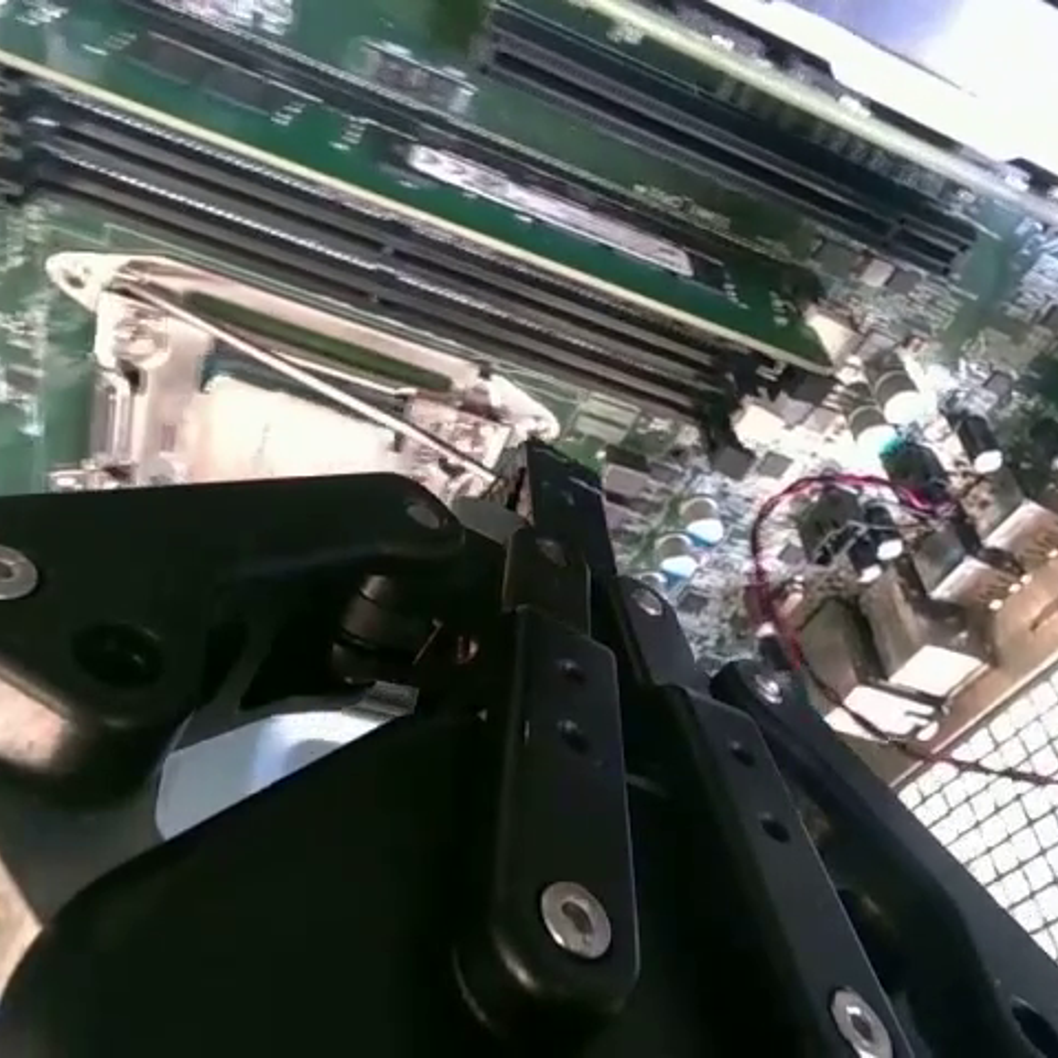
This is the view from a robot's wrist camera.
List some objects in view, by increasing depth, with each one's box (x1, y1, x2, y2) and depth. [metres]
1. black memory slot: [119, 0, 747, 258]; 0.130 m
2. black memory slot: [487, 2, 974, 273]; 0.135 m
3. black memory slot: [35, 154, 710, 421]; 0.153 m
4. black memory slot: [53, 101, 730, 392]; 0.165 m
5. cylindrical capacitor: [866, 353, 930, 425]; 0.171 m
6. cylindrical capacitor: [846, 384, 897, 458]; 0.177 m
7. cylindrical capacitor: [950, 414, 1005, 474]; 0.181 m
8. cylindrical capacitor: [882, 441, 952, 503]; 0.189 m
9. cylindrical capacitor: [679, 496, 725, 547]; 0.194 m
10. cylindrical capacitor: [864, 503, 904, 562]; 0.195 m
11. cylindrical capacitor: [846, 536, 884, 584]; 0.199 m
12. cylindrical capacitor: [655, 533, 699, 582]; 0.202 m
13. cylindrical capacitor: [754, 622, 794, 672]; 0.233 m

